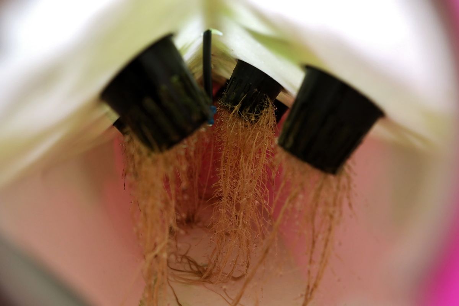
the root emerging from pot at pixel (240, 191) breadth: 5.3 cm
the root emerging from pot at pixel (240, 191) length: 18.0 cm
